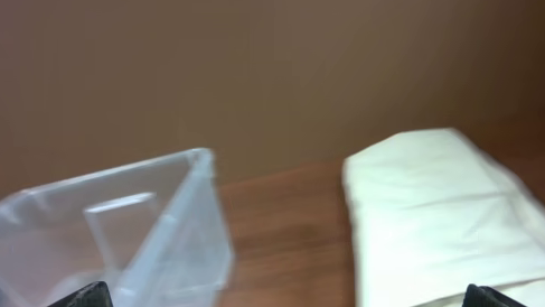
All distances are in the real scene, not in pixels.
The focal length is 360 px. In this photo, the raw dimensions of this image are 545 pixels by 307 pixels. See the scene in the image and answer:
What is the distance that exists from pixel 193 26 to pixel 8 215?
1.114 feet

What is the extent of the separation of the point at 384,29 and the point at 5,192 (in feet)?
2.35

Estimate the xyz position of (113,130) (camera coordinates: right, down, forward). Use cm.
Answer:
(-26.4, -3.8, 62.6)

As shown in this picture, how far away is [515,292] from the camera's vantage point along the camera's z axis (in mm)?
243

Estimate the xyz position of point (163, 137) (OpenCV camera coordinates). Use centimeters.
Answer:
(-18.1, -2.7, 62.6)

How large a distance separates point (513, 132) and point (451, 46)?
16.1cm

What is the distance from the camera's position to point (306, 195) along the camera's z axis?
0.54 meters

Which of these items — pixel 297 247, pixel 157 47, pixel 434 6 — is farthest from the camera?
pixel 157 47

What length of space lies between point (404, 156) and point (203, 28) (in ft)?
1.12

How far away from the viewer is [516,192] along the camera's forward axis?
35.2cm

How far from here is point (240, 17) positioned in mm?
537

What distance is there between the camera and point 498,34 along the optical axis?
52.5 cm

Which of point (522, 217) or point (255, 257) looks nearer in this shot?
point (522, 217)

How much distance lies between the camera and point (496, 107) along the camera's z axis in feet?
1.88

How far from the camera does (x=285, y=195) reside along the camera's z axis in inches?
21.78

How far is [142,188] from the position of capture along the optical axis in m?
0.45

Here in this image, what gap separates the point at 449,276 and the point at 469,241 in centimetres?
4.5

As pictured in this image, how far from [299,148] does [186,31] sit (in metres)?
0.25

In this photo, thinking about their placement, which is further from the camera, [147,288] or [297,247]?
[297,247]

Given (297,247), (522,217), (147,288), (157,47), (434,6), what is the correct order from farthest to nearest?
(157,47), (434,6), (297,247), (522,217), (147,288)

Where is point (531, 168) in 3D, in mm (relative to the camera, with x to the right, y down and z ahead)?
(324, 19, 431)

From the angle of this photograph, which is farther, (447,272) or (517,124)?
(517,124)

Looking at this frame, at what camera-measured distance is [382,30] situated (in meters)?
0.53
